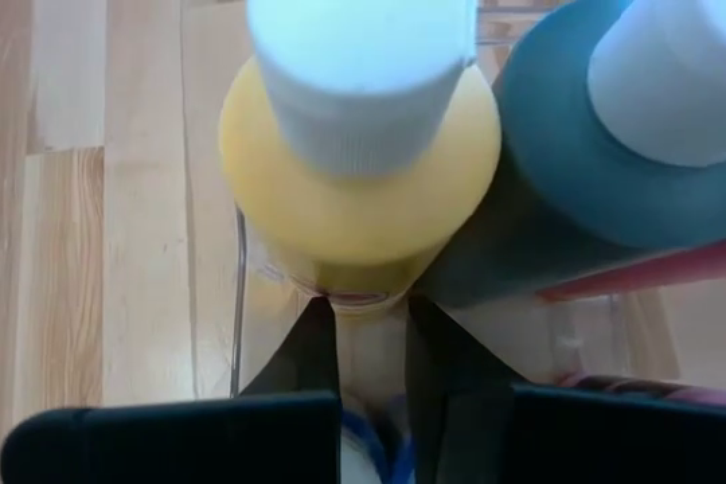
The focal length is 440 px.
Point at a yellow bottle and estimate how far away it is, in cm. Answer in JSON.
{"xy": [360, 125], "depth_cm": 5.3}
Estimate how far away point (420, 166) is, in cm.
7.0
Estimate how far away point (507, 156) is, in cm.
7.8
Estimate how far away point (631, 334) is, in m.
0.20
